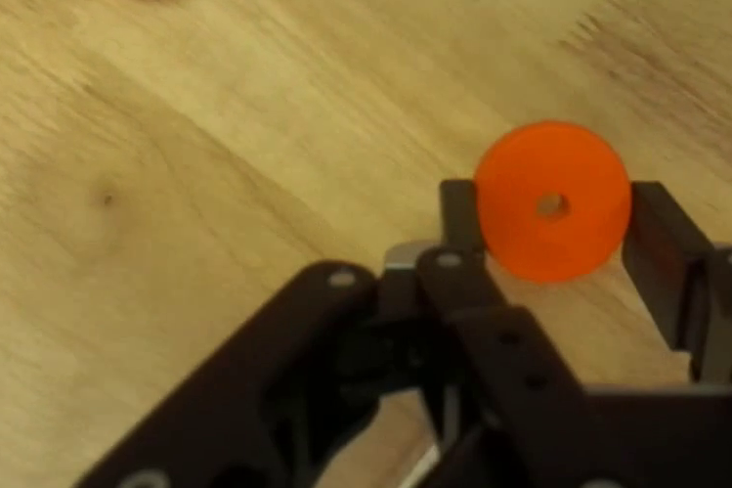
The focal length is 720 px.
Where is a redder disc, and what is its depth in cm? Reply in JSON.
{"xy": [549, 176], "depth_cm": 16.3}
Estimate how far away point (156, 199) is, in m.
0.202
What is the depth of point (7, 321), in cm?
20.6
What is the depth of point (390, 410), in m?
0.211
